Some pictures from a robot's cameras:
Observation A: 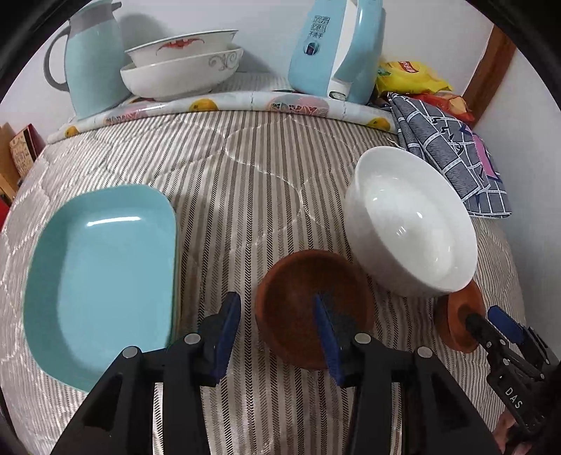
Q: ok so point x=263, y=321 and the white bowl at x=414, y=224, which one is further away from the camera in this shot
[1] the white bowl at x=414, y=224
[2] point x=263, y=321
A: 1
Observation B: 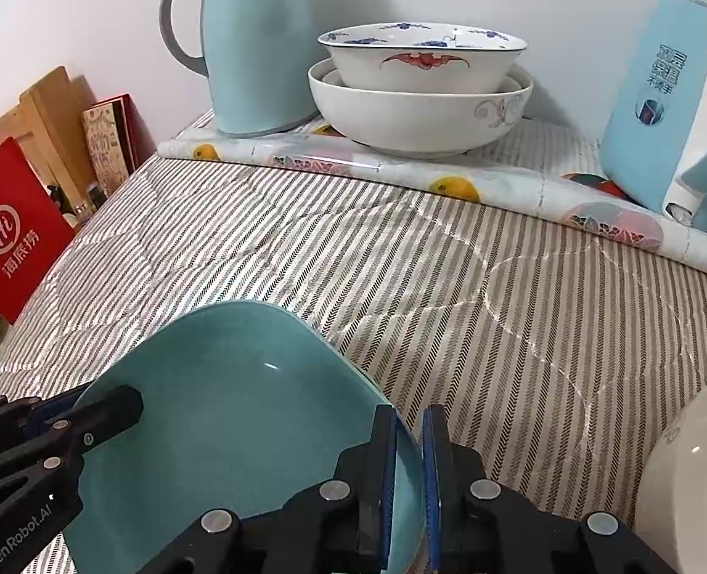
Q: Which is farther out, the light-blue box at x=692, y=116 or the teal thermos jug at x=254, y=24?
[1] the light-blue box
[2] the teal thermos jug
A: 2
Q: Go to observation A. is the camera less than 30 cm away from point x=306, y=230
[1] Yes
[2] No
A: 1
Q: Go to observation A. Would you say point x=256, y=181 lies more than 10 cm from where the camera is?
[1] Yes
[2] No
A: 1
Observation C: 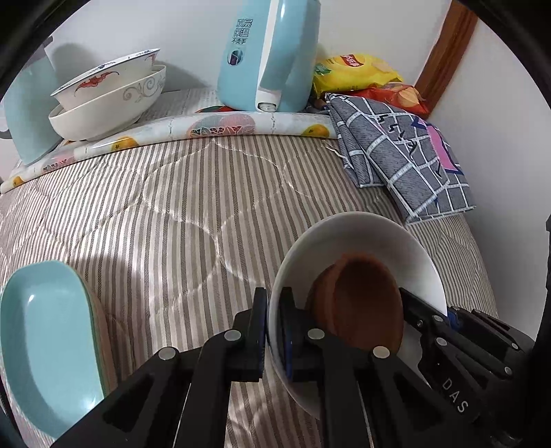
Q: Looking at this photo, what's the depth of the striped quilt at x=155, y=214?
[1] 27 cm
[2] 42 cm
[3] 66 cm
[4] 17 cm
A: 4
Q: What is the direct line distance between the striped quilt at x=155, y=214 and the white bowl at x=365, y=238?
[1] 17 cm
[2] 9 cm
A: 1
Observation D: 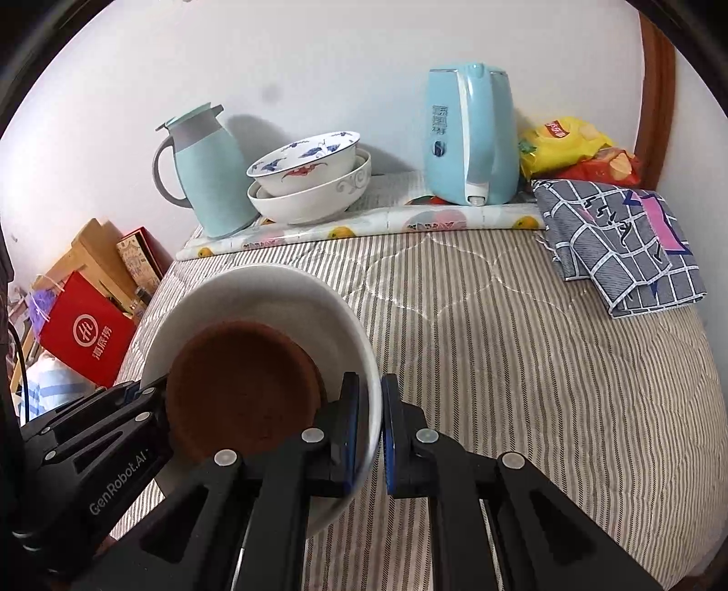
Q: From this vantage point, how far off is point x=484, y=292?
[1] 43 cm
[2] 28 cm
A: 2
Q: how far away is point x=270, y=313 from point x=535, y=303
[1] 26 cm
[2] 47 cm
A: 1
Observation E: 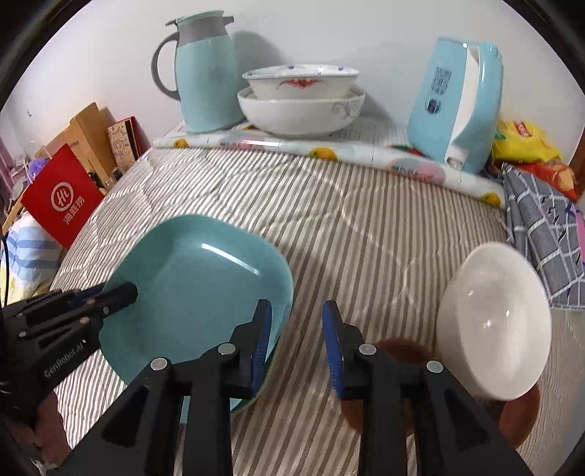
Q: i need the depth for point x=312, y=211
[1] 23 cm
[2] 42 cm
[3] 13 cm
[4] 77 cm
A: 1
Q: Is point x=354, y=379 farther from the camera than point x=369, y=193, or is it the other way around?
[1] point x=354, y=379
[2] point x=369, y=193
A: 2
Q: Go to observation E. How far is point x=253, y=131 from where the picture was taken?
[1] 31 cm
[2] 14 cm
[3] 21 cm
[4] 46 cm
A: 1
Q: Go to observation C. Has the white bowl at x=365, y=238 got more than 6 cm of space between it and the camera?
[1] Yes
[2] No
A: 1
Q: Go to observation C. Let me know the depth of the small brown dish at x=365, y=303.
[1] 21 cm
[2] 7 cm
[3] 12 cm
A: 3
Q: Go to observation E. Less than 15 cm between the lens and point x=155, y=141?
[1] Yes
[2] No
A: 2
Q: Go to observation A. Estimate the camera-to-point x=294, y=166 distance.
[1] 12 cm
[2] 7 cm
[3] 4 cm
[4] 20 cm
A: 4
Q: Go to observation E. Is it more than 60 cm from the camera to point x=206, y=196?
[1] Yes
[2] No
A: 2
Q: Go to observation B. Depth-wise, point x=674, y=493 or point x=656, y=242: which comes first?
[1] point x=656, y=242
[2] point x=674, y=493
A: 2
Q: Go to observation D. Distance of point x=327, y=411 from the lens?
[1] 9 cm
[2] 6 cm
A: 1
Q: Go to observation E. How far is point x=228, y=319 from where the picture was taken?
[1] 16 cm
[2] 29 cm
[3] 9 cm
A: 1
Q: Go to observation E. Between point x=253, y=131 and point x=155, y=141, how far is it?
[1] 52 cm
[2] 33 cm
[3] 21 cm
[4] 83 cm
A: 3
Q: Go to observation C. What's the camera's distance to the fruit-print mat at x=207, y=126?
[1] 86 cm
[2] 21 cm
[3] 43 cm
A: 2
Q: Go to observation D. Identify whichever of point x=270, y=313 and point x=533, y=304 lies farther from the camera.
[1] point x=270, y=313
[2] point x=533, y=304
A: 2
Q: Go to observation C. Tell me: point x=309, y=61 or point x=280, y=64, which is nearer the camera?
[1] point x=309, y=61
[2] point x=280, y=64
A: 2
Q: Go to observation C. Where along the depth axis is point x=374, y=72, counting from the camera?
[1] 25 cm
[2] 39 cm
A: 1
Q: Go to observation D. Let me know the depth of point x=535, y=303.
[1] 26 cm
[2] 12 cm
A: 1
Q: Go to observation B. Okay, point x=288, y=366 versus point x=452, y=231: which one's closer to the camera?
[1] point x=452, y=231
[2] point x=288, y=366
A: 2
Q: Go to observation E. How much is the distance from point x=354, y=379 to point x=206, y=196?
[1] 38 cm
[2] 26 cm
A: 2
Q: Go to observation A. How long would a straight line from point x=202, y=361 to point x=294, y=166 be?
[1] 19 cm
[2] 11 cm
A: 1
